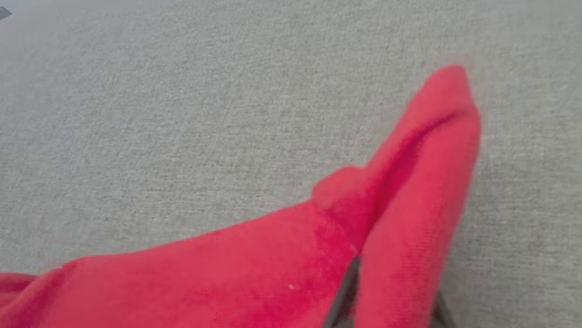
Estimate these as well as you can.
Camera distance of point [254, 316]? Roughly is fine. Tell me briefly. The estimated depth of point [254, 316] from the camera is 13 cm.
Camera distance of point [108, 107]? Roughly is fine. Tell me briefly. The estimated depth of point [108, 107] from the camera is 26 cm.
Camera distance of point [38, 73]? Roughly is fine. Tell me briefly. The estimated depth of point [38, 73] from the camera is 34 cm.
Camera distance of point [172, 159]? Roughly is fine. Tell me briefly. The estimated depth of point [172, 159] from the camera is 20 cm.
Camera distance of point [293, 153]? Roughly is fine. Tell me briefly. The estimated depth of point [293, 153] from the camera is 16 cm.
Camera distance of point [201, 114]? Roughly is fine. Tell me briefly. The estimated depth of point [201, 114] from the camera is 21 cm.
